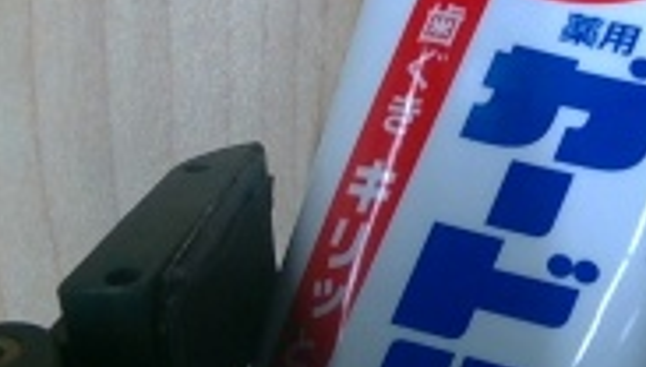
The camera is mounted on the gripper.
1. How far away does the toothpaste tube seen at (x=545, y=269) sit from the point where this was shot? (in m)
Around 0.080m.
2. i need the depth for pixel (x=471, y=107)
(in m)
It's about 0.084m away.
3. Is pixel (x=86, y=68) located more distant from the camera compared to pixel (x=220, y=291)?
Yes
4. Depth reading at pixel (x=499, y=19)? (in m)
Pixel (x=499, y=19) sits about 0.085m away.
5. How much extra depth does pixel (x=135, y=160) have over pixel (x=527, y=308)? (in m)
Around 0.040m, I think.
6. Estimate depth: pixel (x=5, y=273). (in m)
Pixel (x=5, y=273) sits about 0.126m away.
